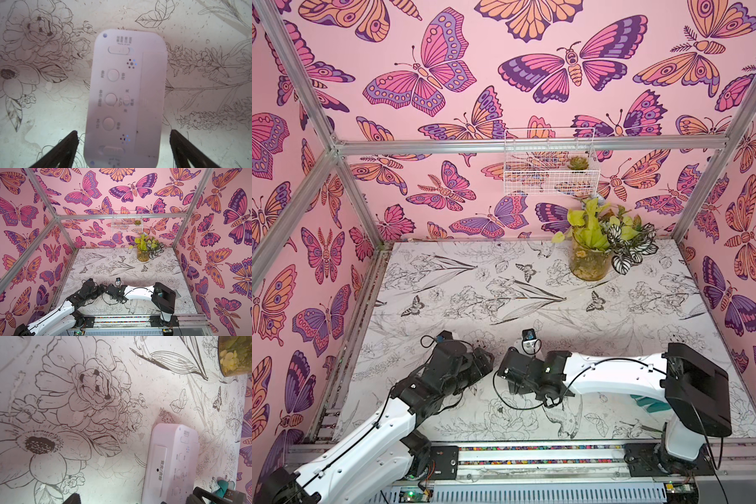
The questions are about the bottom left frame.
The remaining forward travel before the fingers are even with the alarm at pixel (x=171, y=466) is 7.3 cm.
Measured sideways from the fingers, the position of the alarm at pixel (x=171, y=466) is 5.1 cm right.
